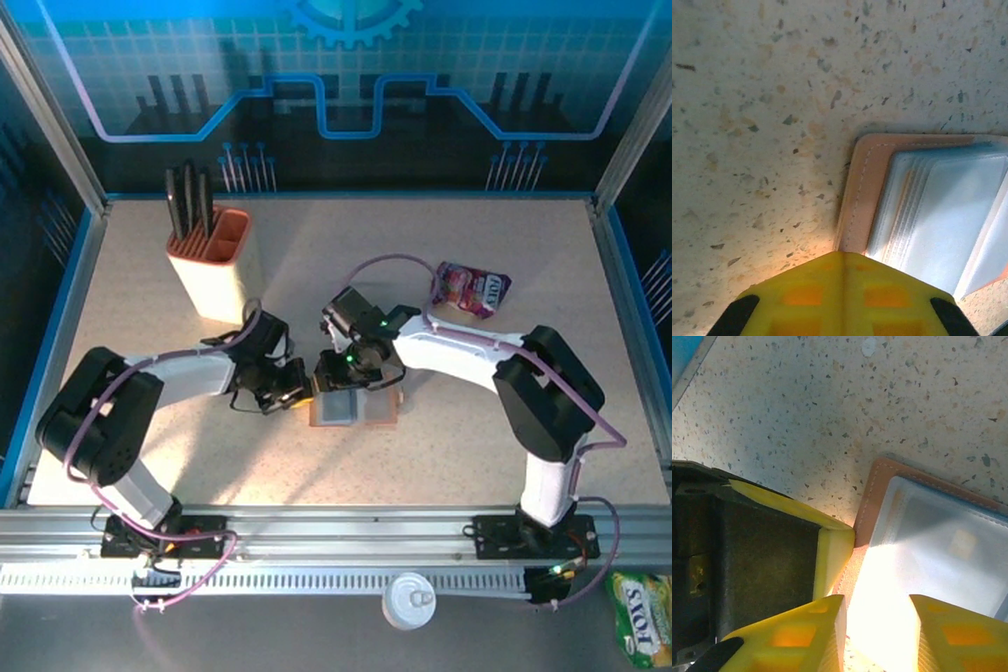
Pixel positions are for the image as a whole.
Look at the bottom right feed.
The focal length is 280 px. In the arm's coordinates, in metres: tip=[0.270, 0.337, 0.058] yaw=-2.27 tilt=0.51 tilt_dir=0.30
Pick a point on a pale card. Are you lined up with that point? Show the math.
Pale card: at (959, 546)
Spot straight below the gripper: (908, 571)
Gap right in the image ≈ 0.023 m
Gap up in the image ≈ 0.015 m
Image right, in the arm's axes = (cos(yaw), sin(yaw)) = (cos(-2.27), sin(-2.27)) = (-0.644, -0.765)
Image up, in the arm's axes = (-sin(yaw), cos(yaw)) = (0.765, -0.644)
Move = gap right * image right + gap up * image up = 0.023 * (-0.644, -0.765) + 0.015 * (0.765, -0.644) = (-0.003, -0.027) m
Target = tip + move = (0.270, 0.337) + (-0.003, -0.027) = (0.267, 0.310) m
Distance to move = sqrt((-0.003)^2 + (-0.027)^2) = 0.027 m
Lined up (within 0.02 m)? 0.027 >= 0.02, so no
